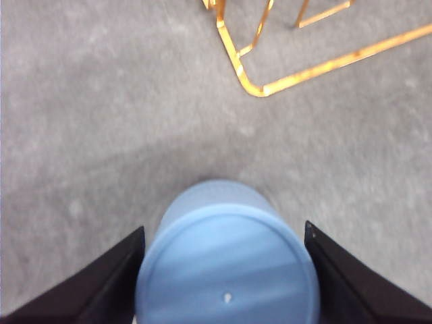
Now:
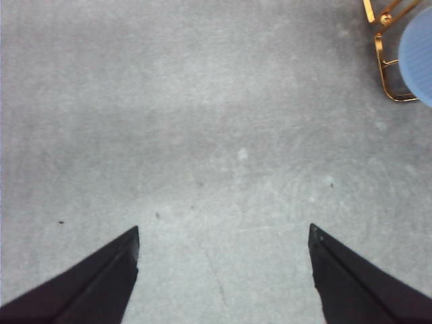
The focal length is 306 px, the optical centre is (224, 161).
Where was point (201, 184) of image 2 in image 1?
[27, 260]
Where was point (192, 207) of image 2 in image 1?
[19, 292]
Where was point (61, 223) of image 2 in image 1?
out of view
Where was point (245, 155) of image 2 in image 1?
[79, 209]
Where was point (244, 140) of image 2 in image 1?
[75, 189]
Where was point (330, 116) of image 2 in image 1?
[181, 133]
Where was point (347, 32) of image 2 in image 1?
[182, 27]
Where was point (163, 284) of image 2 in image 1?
out of view
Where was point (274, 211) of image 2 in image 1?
hidden
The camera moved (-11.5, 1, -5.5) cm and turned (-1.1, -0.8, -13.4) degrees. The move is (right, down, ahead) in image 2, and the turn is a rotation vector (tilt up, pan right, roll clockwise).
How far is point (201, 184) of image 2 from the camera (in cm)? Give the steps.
Match in image 1: (27, 260)
Lens distortion: small
With the camera's turn undone = (27, 260) rotated by (1.1, 0.8, 13.4) degrees = (17, 206)
Shift in x = 17 - 201 = -184 px
Pixels from centre = 17 - 224 = -207 px
Depth = (focal length * move right - pixels from centre * move ahead) / shift = (306 * (-11.5) - (-207) * (-5.5)) / (-184) = (-3519 - 1138.5) / (-184) = -4657.5 / (-184) = 25.3 cm
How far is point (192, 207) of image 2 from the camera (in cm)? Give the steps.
Match in image 1: (19, 292)
Lens distortion: small
With the camera's turn undone = (19, 292) rotated by (1.1, 0.8, 13.4) degrees = (3, 234)
Shift in x = 3 - 192 = -189 px
Pixels from centre = 3 - 224 = -221 px
Depth = (focal length * move right - pixels from centre * move ahead) / shift = (306 * (-11.5) - (-221) * (-5.5)) / (-189) = (-3519 - 1215.5) / (-189) = -4734.5 / (-189) = 25.1 cm
